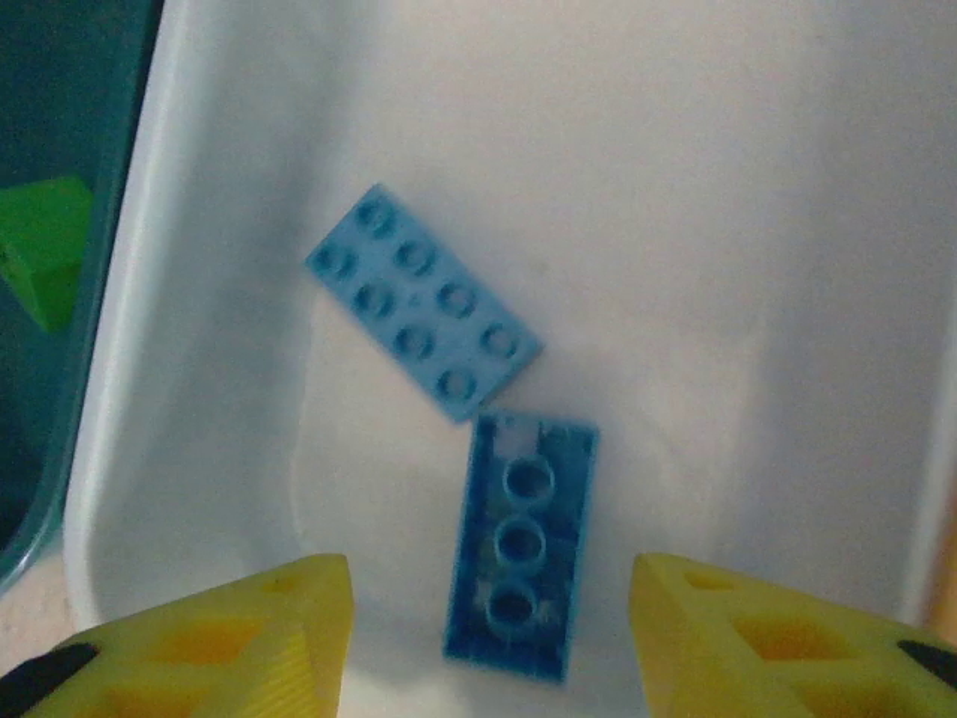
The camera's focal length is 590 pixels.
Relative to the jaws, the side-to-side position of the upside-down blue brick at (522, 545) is 0.009 m to the right.
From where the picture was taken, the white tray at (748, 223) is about 0.165 m away.
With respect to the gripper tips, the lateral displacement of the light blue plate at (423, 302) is 0.017 m to the left.
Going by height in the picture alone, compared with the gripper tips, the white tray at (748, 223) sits higher.
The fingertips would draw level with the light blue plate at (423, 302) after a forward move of 0.081 m.
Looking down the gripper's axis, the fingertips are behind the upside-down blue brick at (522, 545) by 0.044 m.
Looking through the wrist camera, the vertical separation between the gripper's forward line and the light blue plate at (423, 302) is 0.017 m up.
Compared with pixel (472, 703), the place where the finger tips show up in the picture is higher.
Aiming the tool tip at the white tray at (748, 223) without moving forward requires 0.074 m to the right and 0.035 m up.
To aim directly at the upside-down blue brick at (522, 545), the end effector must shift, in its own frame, down.
